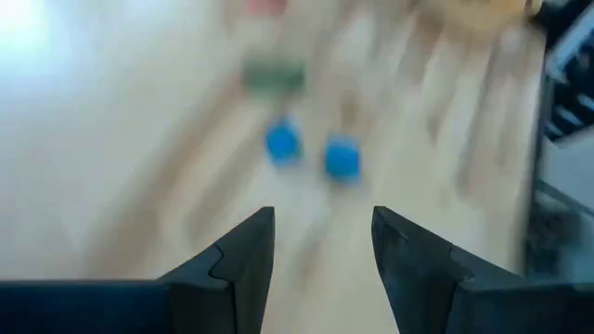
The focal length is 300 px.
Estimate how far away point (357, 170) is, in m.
0.337
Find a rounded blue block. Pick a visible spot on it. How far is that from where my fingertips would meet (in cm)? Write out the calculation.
Where the fingertips would meet: pixel (326, 222), depth ≈ 11.0 cm
Rounded blue block: pixel (343, 156), depth ≈ 32.4 cm
Ahead = object depth − fingertip depth = 32.4 − 11.0 = 21.4 cm
Right of the fingertips ≈ 3.8 cm
Down from the fingertips ≈ -3.3 cm
Total distance = √(ahead² + right² + down²) = √(21.4² + 3.8² + (-3.3)²) = 22.0 cm
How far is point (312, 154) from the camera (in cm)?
33.8
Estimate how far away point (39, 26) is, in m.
0.305
